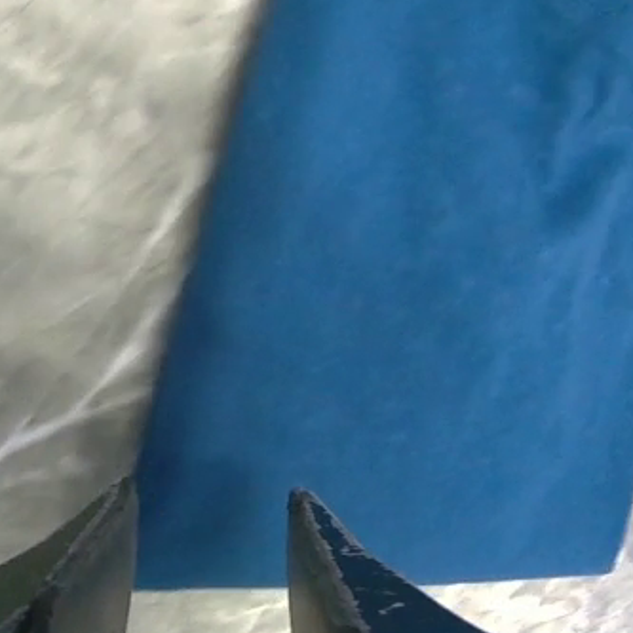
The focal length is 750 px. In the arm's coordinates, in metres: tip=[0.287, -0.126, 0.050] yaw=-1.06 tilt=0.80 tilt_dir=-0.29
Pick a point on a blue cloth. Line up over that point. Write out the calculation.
Blue cloth: at (491, 153)
Spot straight below the gripper: (119, 441)
Gap right in the image: about 0.109 m
Gap up in the image: about 0.066 m
Image right, in the arm's axes = (cos(yaw), sin(yaw)) = (cos(-1.06), sin(-1.06)) = (0.489, -0.872)
Image up, in the arm's axes = (-sin(yaw), cos(yaw)) = (0.872, 0.489)
Move = gap right * image right + gap up * image up = 0.109 * (0.489, -0.872) + 0.066 * (0.872, 0.489) = (0.111, -0.063) m
Target = tip + move = (0.287, -0.126) + (0.111, -0.063) = (0.398, -0.189) m
Distance to move = sqrt(0.111^2 + (-0.063)^2) = 0.128 m
Already lined up (within 0.02 m)? 0.128 >= 0.02, so no
